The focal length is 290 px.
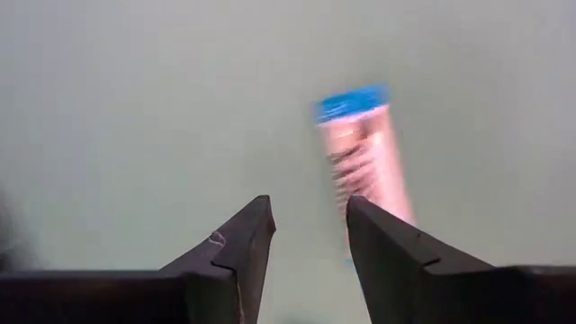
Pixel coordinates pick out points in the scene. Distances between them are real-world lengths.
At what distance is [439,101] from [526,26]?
0.159ft

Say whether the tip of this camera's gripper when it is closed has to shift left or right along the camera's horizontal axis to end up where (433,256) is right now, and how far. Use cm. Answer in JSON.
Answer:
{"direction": "right", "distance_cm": 2.1}

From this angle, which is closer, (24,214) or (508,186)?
(508,186)

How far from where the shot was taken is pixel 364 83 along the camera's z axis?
0.504 feet

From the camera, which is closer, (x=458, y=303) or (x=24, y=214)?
(x=458, y=303)

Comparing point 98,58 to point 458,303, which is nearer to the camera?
point 458,303

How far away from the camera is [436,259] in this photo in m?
0.062

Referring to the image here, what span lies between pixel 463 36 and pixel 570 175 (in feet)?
0.270

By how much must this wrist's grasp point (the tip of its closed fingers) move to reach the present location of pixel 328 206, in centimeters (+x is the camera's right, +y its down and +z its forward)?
(1.3, 0.6, 5.7)

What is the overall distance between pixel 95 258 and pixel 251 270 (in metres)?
0.194

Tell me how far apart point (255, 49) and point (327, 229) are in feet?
0.364

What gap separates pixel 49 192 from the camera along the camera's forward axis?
0.707 feet

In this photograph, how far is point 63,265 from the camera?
218 mm

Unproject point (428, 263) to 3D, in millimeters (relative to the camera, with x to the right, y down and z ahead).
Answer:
(30, 21, 61)

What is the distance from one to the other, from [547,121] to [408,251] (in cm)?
12.4

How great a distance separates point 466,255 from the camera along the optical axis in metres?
0.065

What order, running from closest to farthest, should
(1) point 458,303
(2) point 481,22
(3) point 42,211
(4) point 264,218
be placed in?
1. (1) point 458,303
2. (4) point 264,218
3. (2) point 481,22
4. (3) point 42,211

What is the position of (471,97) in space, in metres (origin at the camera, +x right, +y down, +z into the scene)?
(0.090, -0.032, 0.143)

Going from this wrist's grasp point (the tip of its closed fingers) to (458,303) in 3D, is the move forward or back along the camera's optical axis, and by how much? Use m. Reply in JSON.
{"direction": "back", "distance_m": 0.059}

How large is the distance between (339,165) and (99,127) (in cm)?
16.6

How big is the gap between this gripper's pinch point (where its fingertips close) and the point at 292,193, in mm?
62

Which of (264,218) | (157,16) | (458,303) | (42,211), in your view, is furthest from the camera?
(42,211)

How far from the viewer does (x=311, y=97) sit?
0.162 metres

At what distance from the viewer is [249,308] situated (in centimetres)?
6.9

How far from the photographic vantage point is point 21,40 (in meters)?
0.210

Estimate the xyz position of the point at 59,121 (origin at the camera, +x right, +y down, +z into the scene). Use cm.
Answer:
(-16.5, -3.0, 20.9)

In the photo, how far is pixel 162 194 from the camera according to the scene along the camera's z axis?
0.191 meters
